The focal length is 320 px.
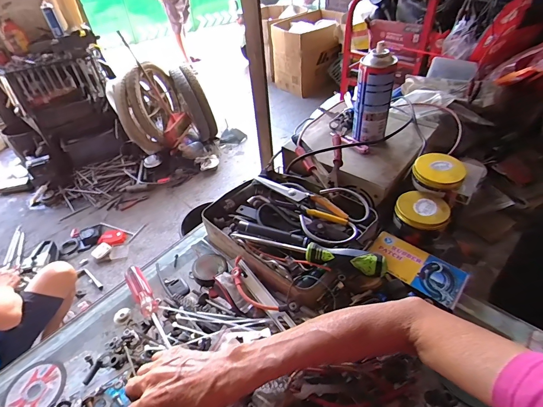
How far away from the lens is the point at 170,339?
451mm

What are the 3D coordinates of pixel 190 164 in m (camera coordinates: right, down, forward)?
(-0.641, -0.311, 2.581)

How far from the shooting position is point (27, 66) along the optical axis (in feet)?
6.815

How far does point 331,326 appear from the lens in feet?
1.165

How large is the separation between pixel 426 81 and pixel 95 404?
1068mm

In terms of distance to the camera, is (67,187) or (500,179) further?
(67,187)

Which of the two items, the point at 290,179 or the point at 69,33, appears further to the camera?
the point at 69,33

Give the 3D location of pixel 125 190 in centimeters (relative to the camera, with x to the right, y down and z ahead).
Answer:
(-104.8, -9.1, 232.4)

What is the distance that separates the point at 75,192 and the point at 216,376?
2.400 metres

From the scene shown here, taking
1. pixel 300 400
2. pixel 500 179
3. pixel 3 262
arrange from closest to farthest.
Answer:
pixel 300 400 < pixel 500 179 < pixel 3 262

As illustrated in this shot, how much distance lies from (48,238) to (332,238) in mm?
2184

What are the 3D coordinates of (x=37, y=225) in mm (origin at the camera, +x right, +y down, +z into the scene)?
(-1551, 147, 2150)

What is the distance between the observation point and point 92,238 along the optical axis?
6.582 ft

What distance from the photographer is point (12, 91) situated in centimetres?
212.1

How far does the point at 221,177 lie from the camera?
2490 mm

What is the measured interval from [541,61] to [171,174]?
2206 millimetres

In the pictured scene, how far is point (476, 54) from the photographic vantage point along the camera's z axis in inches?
38.09

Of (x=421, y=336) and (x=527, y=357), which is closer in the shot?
(x=527, y=357)

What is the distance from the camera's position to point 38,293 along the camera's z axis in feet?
4.060

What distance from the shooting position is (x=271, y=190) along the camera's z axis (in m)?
0.564

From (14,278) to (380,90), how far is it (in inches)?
62.36

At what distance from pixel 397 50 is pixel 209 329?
1.223 meters

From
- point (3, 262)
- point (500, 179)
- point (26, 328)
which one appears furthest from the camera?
point (3, 262)
